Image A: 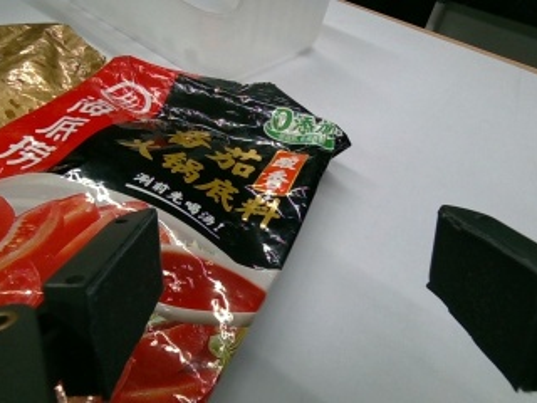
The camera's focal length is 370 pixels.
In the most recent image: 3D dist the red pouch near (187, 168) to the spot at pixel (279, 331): 7.8 centimetres
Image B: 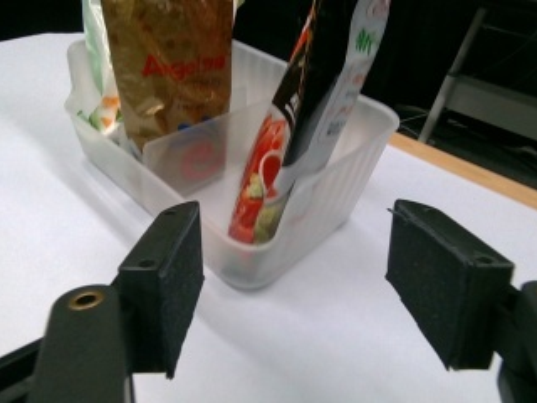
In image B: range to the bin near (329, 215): 25.1 centimetres
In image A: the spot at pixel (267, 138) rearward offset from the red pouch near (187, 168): 3.2 centimetres
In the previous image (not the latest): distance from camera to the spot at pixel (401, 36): 37.8 centimetres
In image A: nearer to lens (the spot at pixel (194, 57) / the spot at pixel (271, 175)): The spot at pixel (271, 175)
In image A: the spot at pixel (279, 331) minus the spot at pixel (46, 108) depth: -2.5 centimetres
